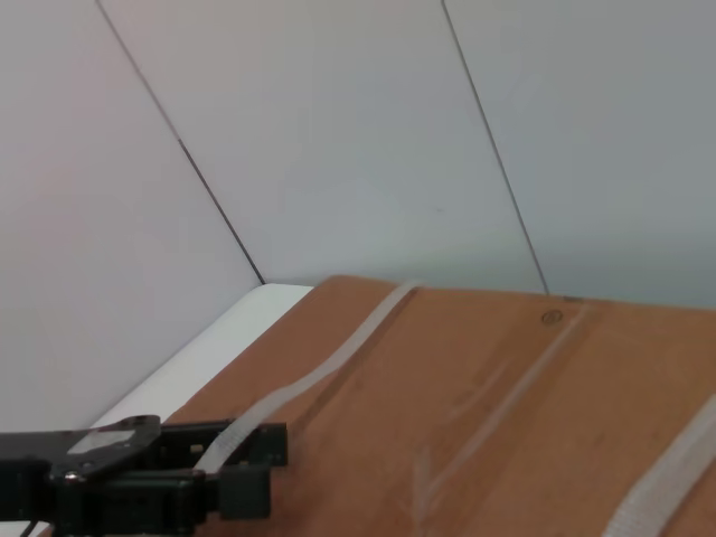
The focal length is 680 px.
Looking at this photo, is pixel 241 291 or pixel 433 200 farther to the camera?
pixel 241 291

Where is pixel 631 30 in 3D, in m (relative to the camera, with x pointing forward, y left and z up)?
(0.474, -0.184, 0.166)

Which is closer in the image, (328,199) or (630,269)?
(630,269)

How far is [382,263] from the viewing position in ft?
2.615

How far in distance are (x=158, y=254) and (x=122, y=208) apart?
0.074 meters

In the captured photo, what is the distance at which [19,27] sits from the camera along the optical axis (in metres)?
0.753

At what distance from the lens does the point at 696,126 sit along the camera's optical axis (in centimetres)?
48.5

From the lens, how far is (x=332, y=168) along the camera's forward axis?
2.459 feet

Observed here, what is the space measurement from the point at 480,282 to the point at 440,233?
0.223 feet

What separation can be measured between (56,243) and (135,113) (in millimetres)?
191

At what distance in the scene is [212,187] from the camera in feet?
3.042

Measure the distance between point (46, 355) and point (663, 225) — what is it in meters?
0.663

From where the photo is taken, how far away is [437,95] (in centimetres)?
60.6

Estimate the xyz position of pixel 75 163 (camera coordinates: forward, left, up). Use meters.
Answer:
(0.802, 0.340, 0.125)

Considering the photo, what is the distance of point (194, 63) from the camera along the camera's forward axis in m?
0.788

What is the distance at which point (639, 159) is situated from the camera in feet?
1.731

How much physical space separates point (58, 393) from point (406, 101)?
1.713 ft

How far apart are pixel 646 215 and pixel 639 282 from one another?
0.072 meters

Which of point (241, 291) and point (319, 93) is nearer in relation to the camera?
point (319, 93)

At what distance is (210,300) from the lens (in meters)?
0.936

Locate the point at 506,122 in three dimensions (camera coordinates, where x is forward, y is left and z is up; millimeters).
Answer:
(585, -121, 127)
